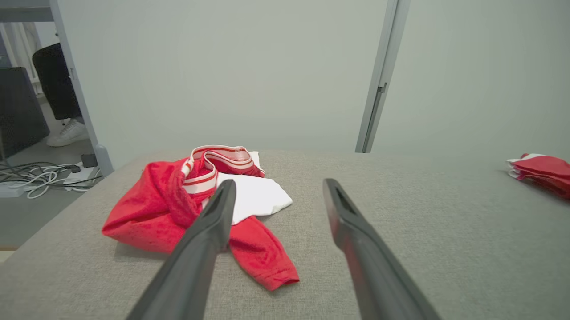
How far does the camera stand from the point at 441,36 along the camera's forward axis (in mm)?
676

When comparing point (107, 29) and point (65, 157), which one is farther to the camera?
point (65, 157)

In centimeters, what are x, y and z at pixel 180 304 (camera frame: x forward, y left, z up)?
(5.4, 2.6, -3.4)

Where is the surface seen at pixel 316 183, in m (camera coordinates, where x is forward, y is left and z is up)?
(0.367, -0.054, -0.023)

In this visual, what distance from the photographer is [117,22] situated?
61.0 cm

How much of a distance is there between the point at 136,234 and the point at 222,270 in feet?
0.300

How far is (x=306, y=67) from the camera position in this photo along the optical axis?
2.296ft

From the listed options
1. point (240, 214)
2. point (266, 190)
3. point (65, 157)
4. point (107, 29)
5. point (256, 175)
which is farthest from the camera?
point (65, 157)

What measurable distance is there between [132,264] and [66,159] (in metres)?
1.493

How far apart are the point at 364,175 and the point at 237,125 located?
0.517 meters

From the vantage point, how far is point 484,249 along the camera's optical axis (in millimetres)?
258

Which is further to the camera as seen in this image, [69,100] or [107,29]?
[69,100]

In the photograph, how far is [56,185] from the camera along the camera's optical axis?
959 mm

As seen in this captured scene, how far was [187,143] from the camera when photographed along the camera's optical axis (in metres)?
0.795

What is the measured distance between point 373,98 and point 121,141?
3.027 feet

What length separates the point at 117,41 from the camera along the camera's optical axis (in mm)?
634

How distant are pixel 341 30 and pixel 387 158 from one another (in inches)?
17.35

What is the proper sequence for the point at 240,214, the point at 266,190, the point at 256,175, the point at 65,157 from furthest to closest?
the point at 65,157 → the point at 256,175 → the point at 266,190 → the point at 240,214

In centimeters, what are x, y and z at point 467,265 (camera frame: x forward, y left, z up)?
(23.8, -20.7, -10.9)

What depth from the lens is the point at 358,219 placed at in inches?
3.13

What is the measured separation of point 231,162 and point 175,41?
22.03 inches

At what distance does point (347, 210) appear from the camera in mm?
84

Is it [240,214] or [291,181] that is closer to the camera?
[240,214]
